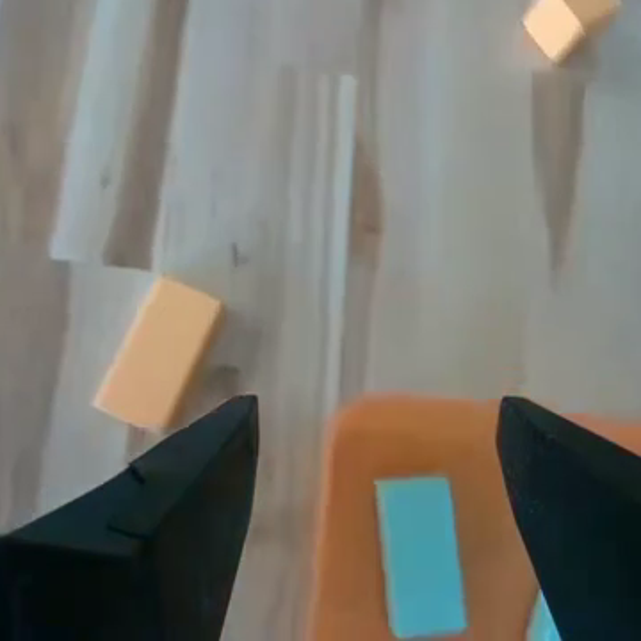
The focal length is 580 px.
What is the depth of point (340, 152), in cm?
28.4
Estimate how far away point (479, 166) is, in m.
0.29
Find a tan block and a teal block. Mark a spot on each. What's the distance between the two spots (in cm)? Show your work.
Tan block: at (159, 357), depth ≈ 23.9 cm
Teal block: at (415, 506), depth ≈ 24.0 cm
Difference across the image ≈ 12.3 cm
Depth difference = 24.0 − 23.9 = 0.1 cm
Straight-line distance = √(difference across the image² + depth difference²) = √(12.3² + 0.1²) = 12.3 cm
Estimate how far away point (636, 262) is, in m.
0.30
